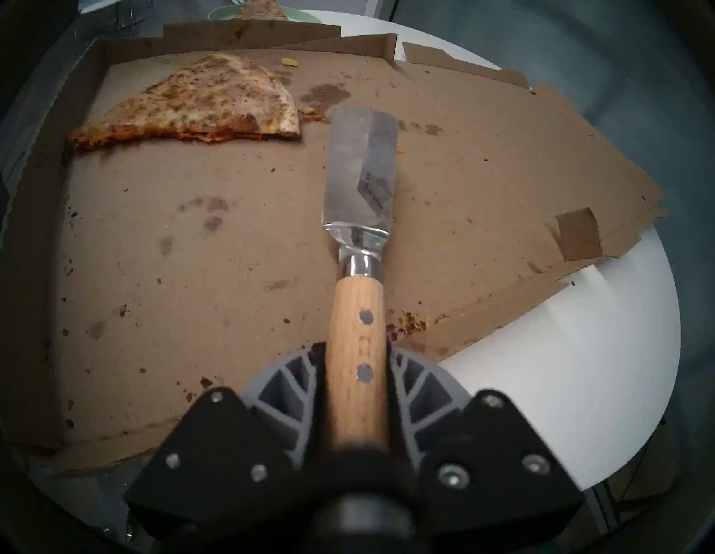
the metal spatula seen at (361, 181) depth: 16 centimetres
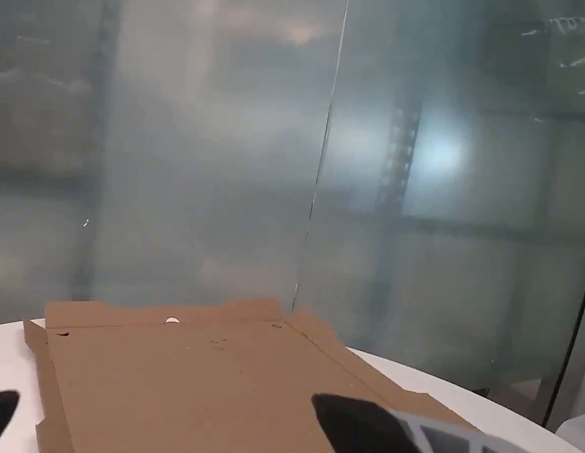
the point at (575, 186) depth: 171 centimetres
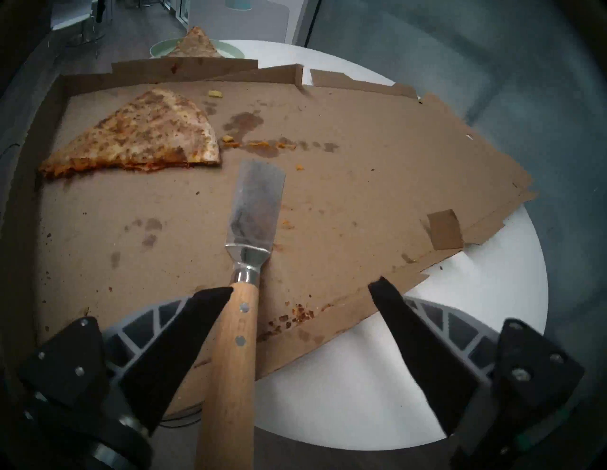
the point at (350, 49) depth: 95 centimetres
